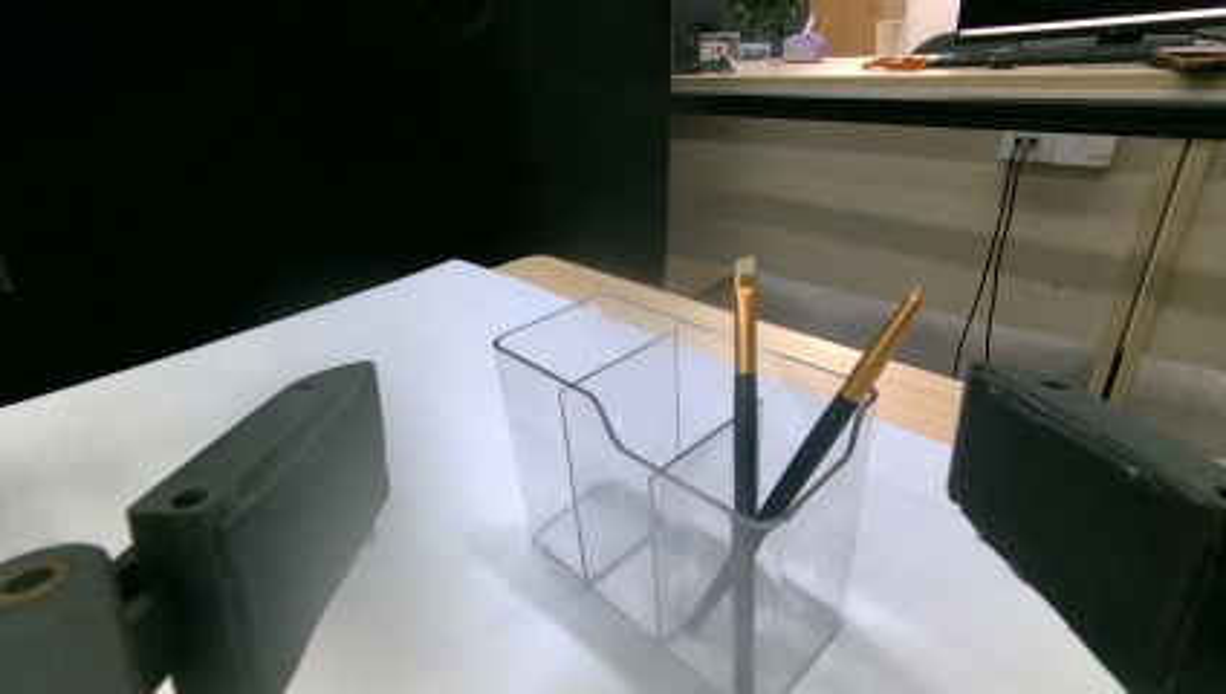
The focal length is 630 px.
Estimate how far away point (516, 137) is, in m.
1.582
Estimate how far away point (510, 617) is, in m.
0.252
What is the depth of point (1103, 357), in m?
1.211
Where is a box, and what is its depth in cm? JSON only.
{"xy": [614, 371], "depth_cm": 23.0}
